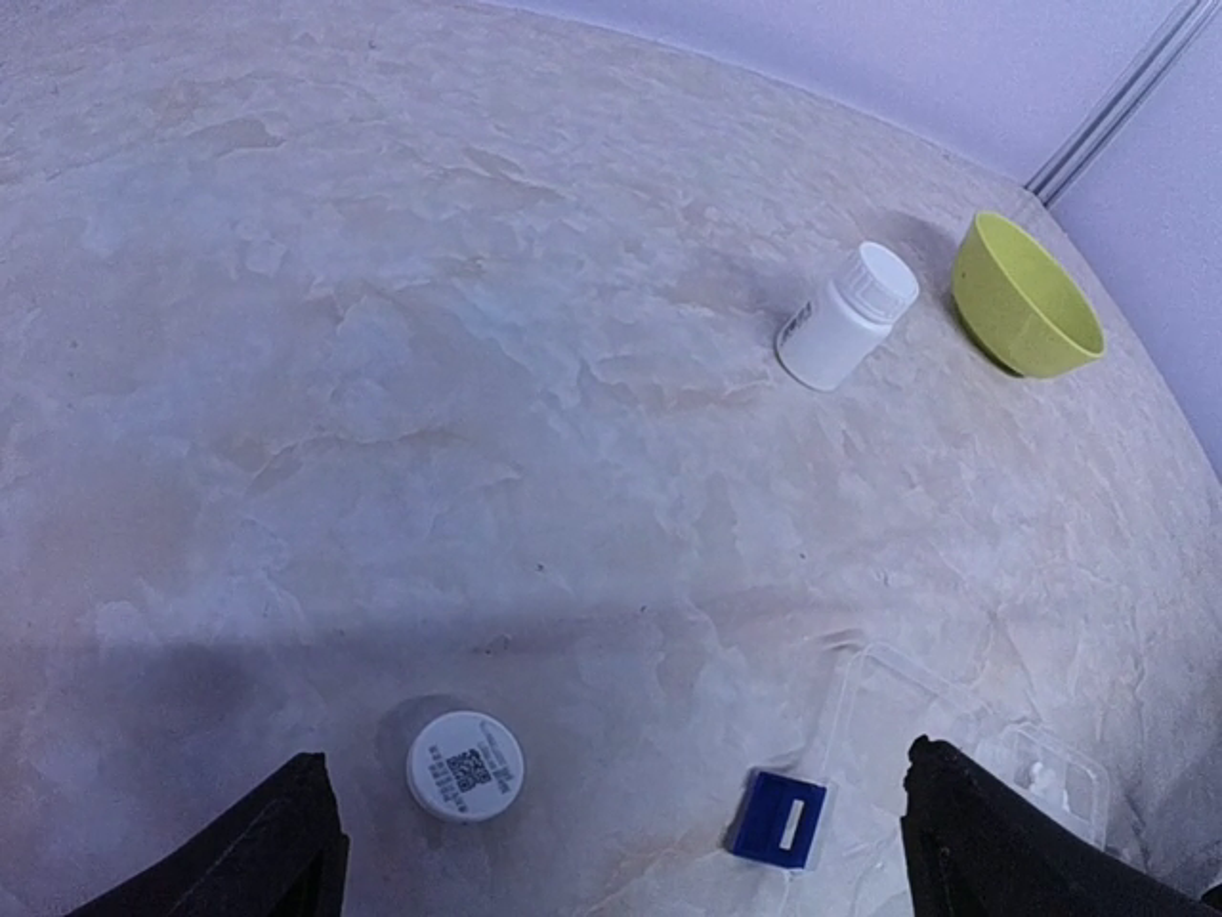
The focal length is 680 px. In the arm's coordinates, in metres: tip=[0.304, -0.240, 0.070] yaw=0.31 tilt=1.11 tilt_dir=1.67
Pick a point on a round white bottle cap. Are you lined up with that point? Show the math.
Round white bottle cap: pixel (464, 759)
Where the gripper would land, going straight down: (519, 820)
Gap right in the picture ~ -0.016 m
Gap up in the picture ~ 0.012 m
Picture right, in the arm's axes = (cos(yaw), sin(yaw)) = (cos(0.31), sin(0.31)) = (0.952, 0.305)
Picture up, in the arm's axes = (-sin(yaw), cos(yaw)) = (-0.305, 0.952)
Move = gap right * picture right + gap up * picture up = -0.016 * (0.952, 0.305) + 0.012 * (-0.305, 0.952) = (-0.019, 0.007) m
Goal = tip + move = (0.304, -0.240) + (-0.019, 0.007) = (0.285, -0.233) m
Length of the move = sqrt((-0.019)**2 + 0.007**2) = 0.02025 m
Lined up (within 0.02 m)? 0.02025 >= 0.02, so no
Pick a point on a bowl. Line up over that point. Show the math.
Bowl: pixel (1024, 310)
Where the gripper would land, going straight down: (519, 820)
Gap right in the picture ~ 0.236 m
Gap up in the picture ~ 0.220 m
Picture right, in the arm's axes = (cos(yaw), sin(yaw)) = (cos(0.31), sin(0.31)) = (0.952, 0.305)
Picture up, in the arm's axes = (-sin(yaw), cos(yaw)) = (-0.305, 0.952)
Move = gap right * picture right + gap up * picture up = 0.236 * (0.952, 0.305) + 0.220 * (-0.305, 0.952) = (0.158, 0.281) m
Goal = tip + move = (0.304, -0.240) + (0.158, 0.281) = (0.462, 0.041) m
Length of the move = sqrt(0.158**2 + 0.281**2) = 0.322 m
Lined up before moving (within 0.02 m)? 0.322 >= 0.02, so no
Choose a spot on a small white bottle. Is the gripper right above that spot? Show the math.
Small white bottle: pixel (833, 333)
Where the gripper would land, going straight down: (519, 820)
Gap right in the picture ~ 0.102 m
Gap up in the picture ~ 0.165 m
Picture right, in the arm's axes = (cos(yaw), sin(yaw)) = (cos(0.31), sin(0.31)) = (0.952, 0.305)
Picture up, in the arm's axes = (-sin(yaw), cos(yaw)) = (-0.305, 0.952)
Move = gap right * picture right + gap up * picture up = 0.102 * (0.952, 0.305) + 0.165 * (-0.305, 0.952) = (0.047, 0.188) m
Goal = tip + move = (0.304, -0.240) + (0.047, 0.188) = (0.351, -0.052) m
Length of the move = sqrt(0.047**2 + 0.188**2) = 0.194 m
Lined up (within 0.02 m)? 0.194 >= 0.02, so no
